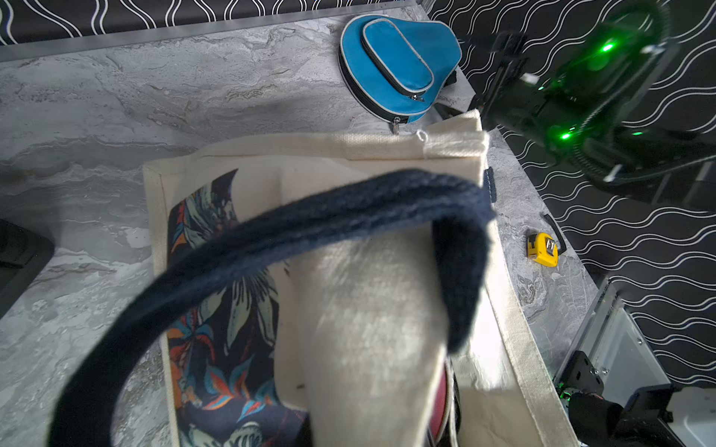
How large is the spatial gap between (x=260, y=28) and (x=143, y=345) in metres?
0.46

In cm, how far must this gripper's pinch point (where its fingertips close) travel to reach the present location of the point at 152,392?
25.4

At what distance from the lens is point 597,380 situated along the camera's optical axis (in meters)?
0.44

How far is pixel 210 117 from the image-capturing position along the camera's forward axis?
1.058 feet

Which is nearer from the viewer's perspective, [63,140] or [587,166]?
[63,140]

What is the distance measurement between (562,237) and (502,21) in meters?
0.45

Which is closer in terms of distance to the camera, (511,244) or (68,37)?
(68,37)

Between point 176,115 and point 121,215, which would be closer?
point 121,215

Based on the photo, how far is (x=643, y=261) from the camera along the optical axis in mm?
491

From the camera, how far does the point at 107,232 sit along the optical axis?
251 millimetres

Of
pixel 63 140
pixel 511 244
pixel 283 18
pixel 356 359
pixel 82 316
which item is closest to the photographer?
pixel 356 359

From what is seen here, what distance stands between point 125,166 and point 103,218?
57 mm

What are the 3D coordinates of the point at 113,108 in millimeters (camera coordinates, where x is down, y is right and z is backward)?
(-112, -273, -284)

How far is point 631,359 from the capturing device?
0.50 m

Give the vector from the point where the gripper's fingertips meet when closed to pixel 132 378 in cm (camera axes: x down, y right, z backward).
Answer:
(9.1, -20.2, -13.3)

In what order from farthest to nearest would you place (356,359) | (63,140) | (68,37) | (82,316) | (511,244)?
(511,244) → (68,37) → (63,140) → (82,316) → (356,359)

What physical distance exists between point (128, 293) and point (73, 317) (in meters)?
0.04

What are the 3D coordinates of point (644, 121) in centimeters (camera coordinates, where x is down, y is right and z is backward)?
(-14.1, 47.7, -40.8)

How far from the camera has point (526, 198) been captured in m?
0.52

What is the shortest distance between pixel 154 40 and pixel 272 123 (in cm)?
18.2

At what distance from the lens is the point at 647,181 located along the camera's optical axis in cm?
26.2

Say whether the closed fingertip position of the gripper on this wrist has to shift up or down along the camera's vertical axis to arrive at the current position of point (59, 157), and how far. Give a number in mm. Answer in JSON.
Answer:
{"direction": "up", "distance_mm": 104}

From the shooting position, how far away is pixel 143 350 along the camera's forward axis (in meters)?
0.07

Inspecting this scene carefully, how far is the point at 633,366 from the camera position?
0.50 m

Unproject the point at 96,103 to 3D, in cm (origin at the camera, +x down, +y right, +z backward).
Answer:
(-11.6, -28.7, -27.9)

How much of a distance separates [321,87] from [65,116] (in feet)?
1.00

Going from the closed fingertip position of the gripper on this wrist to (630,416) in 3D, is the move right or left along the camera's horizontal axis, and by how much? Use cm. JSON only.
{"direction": "right", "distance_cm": 35.6}
